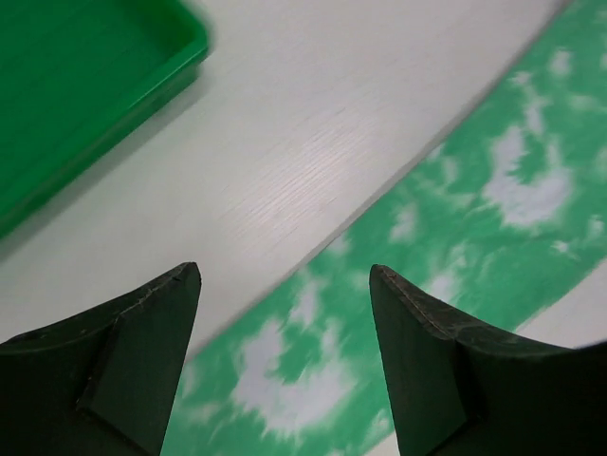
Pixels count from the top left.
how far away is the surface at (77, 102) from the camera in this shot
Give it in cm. 30 centimetres.
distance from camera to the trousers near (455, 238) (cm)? 33 centimetres.
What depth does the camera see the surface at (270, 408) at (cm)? 31 centimetres.
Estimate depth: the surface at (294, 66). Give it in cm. 34 centimetres.
